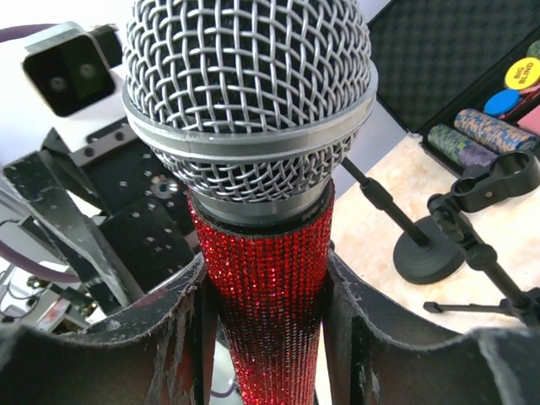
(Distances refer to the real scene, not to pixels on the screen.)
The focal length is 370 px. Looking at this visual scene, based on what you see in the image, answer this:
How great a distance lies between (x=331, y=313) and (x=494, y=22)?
685mm

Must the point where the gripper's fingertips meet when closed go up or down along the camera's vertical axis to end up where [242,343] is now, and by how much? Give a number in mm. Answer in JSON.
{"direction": "down", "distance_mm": 27}

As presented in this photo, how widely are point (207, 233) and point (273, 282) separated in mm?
23

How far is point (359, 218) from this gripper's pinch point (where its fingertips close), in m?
0.56

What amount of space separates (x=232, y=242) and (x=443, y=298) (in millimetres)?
426

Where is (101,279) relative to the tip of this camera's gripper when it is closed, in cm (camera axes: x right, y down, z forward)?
(-9.4, 2.1, 5.4)

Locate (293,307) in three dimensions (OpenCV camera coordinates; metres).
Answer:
(0.007, 0.032, 0.111)

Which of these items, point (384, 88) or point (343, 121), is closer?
point (343, 121)

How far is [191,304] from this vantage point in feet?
0.30

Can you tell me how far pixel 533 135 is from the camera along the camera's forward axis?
1.449 ft

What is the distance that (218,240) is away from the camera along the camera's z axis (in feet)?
0.31

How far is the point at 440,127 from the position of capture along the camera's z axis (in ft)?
1.93

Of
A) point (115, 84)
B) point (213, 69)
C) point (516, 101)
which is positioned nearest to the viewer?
point (213, 69)

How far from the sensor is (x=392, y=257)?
550mm

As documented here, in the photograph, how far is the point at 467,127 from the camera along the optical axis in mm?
548

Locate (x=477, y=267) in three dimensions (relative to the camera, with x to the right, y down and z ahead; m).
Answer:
(0.158, 0.049, 0.270)

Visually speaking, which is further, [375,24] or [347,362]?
[375,24]

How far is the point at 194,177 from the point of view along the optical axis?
0.08 m

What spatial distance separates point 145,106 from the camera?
0.07 metres

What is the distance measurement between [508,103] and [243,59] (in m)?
0.61

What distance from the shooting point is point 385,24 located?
2.045 feet

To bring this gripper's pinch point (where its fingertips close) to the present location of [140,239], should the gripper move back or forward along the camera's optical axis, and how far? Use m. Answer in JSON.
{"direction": "forward", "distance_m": 0.074}

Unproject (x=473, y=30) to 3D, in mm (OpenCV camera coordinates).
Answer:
(342, -288, 598)

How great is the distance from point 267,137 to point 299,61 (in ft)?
0.05

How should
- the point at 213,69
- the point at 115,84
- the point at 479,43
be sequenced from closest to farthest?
the point at 213,69, the point at 115,84, the point at 479,43

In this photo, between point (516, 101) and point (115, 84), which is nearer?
point (115, 84)

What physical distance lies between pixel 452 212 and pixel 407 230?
0.23 m
